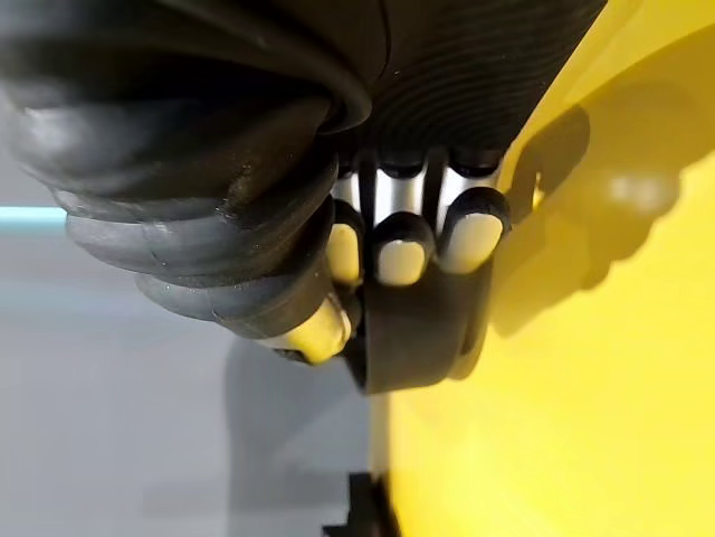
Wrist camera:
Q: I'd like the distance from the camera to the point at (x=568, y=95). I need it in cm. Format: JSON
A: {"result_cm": 13.3}
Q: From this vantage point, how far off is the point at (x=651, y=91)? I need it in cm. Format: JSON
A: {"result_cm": 10.2}
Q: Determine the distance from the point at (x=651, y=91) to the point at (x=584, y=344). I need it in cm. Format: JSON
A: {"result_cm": 8.7}
